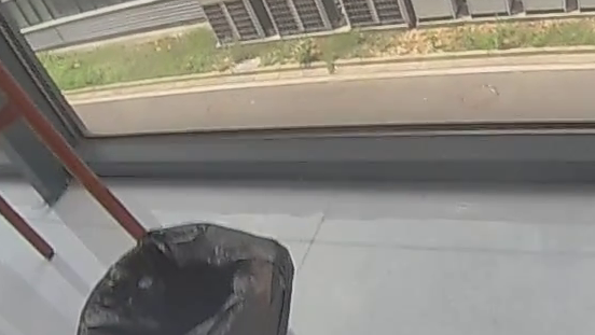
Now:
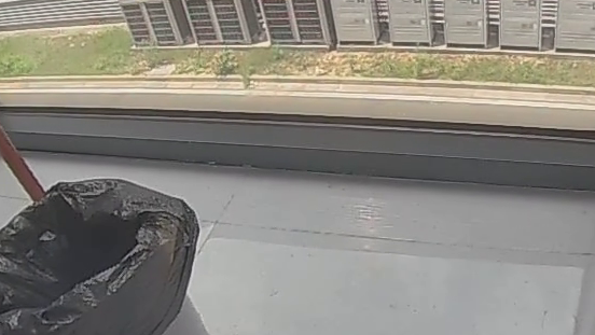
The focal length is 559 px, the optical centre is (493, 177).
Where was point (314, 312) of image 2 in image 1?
[415, 333]
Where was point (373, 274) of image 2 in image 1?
[473, 289]
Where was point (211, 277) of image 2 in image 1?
[311, 294]
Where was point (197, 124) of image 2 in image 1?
[284, 141]
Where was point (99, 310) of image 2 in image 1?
out of view
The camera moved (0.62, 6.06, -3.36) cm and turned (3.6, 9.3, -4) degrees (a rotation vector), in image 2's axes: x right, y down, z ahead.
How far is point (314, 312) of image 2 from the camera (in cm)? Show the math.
Match in image 1: (415, 333)
Lens distortion: too large to triangulate
Estimated depth ≈ 73.8 cm
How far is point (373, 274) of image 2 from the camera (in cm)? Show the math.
Match in image 1: (473, 289)
Lens distortion: small
Corrected for the turn = (473, 289) rotated by (-3.6, -9.3, 4) degrees = (370, 324)
Shift in y = 324 − 274 = 50 px
Pixels from centre = 324 − 177 = 147 px
Depth = (focal length × move down − pixels from centre × move ahead) ÷ shift = (559 × 6.06 − 147 × (-3.36)) ÷ 50 = (3387.54 − (-493.92)) ÷ 50 = 3881.46 ÷ 50 = 77.6 cm
